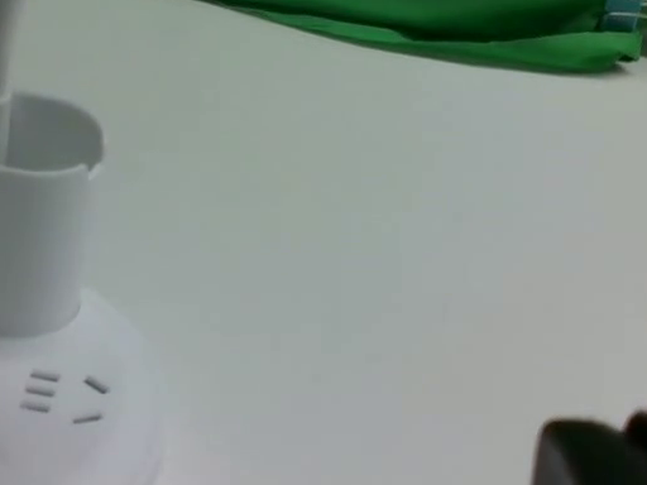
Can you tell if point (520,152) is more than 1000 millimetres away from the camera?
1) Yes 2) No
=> 2)
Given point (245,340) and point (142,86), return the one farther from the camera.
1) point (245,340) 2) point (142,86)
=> 2)
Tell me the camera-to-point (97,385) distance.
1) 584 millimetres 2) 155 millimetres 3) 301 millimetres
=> 3)
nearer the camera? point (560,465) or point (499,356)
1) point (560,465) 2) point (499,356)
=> 1)
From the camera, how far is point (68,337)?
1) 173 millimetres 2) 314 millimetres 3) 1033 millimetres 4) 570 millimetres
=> 2)
